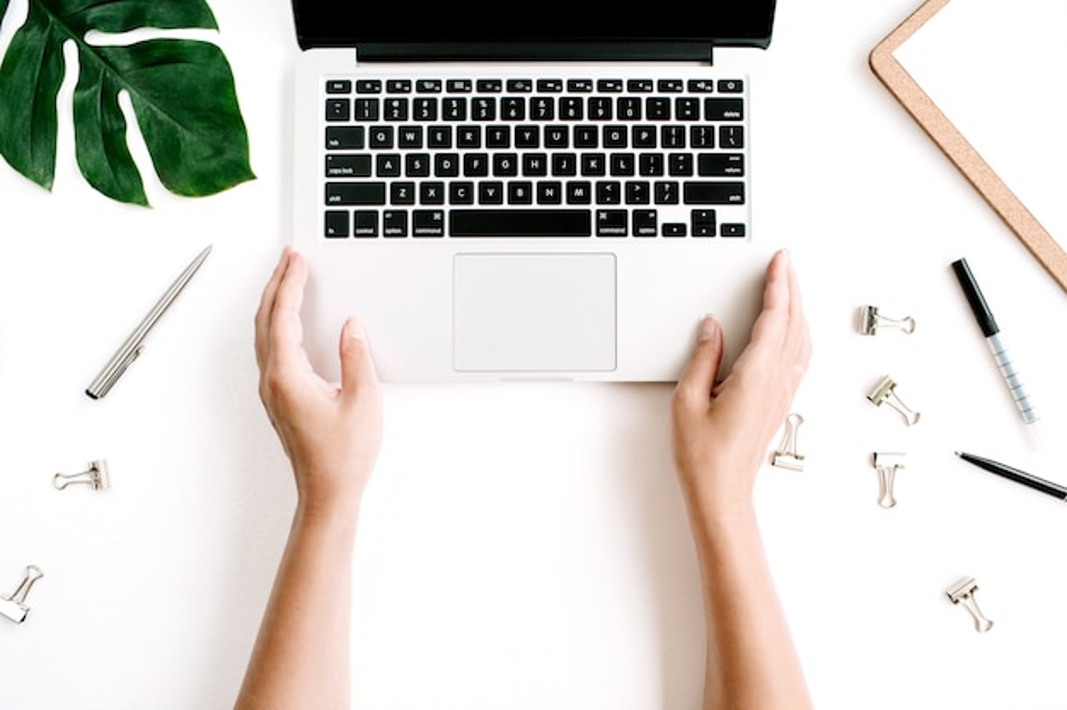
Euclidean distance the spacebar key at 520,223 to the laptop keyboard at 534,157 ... 4.4 cm.
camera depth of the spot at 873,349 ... 85.2 cm.
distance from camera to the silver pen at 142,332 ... 84.7 cm.
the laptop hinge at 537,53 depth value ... 83.2 cm.
